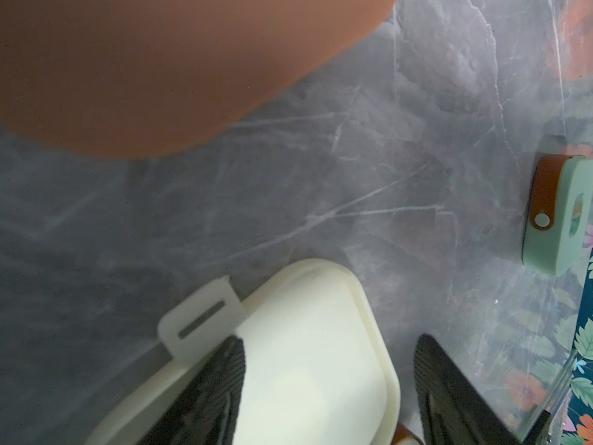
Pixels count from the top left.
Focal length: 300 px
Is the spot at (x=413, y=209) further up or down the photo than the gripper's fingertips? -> In the photo, the spot at (x=413, y=209) appears further up.
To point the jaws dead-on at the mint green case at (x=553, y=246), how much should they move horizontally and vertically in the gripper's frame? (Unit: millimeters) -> Move the gripper 199 mm right and 81 mm down.
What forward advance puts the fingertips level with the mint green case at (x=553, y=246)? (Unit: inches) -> 6.0 in along the approach axis.
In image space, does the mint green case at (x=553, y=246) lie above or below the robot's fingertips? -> In the camera image, the mint green case at (x=553, y=246) is above the robot's fingertips.
